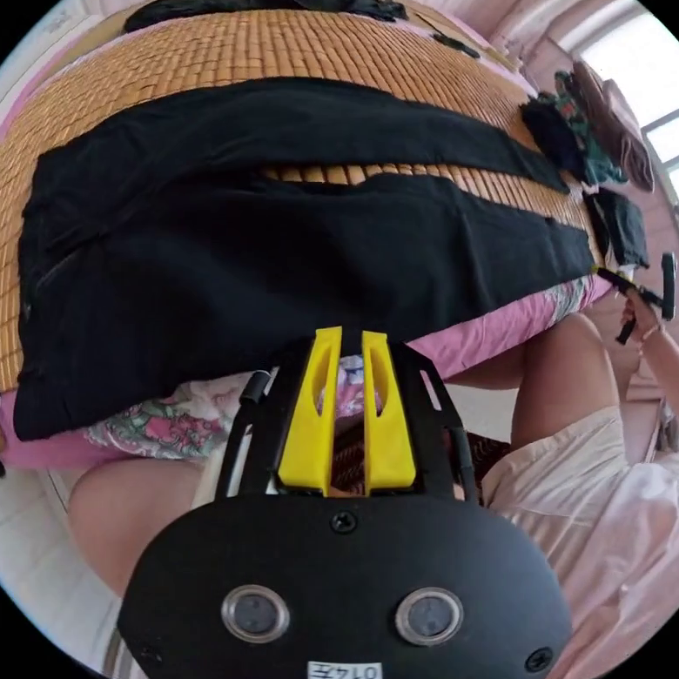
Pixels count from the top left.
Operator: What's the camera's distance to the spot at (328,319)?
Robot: The camera is 8.8 inches from the spot at (328,319).
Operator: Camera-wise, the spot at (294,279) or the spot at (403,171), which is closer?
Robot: the spot at (294,279)
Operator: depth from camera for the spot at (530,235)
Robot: Looks like 13.0 inches.
